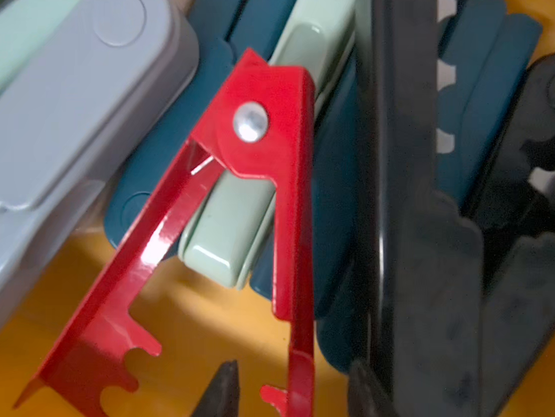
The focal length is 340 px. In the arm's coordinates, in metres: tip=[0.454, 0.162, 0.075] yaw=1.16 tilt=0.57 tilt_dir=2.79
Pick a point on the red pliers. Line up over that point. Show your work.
Red pliers: at (264, 138)
Where the gripper would land: (297, 380)
Offset right in the image ~ -0.008 m
Offset up in the image ~ 0.061 m
Image right, in the arm's axes = (cos(yaw), sin(yaw)) = (cos(1.16), sin(1.16)) = (0.399, 0.917)
Image up, in the arm's axes = (-sin(yaw), cos(yaw)) = (-0.917, 0.399)
Move = offset right * image right + offset up * image up = -0.008 * (0.399, 0.917) + 0.061 * (-0.917, 0.399) = (-0.059, 0.017) m
Goal = tip + move = (0.454, 0.162) + (-0.059, 0.017) = (0.395, 0.179) m
Distance to move = sqrt((-0.059)**2 + 0.017**2) = 0.061 m
Lined up to begin with (within 0.02 m)? 0.061 >= 0.02, so no
